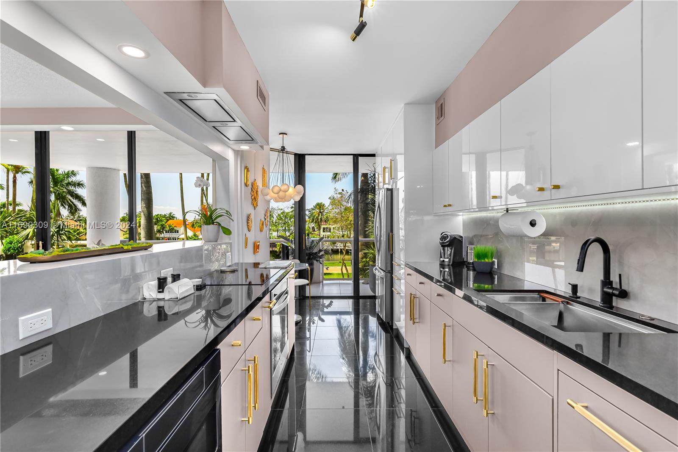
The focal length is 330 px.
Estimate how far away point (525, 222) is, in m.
2.05
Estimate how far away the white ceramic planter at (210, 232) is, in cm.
305.1
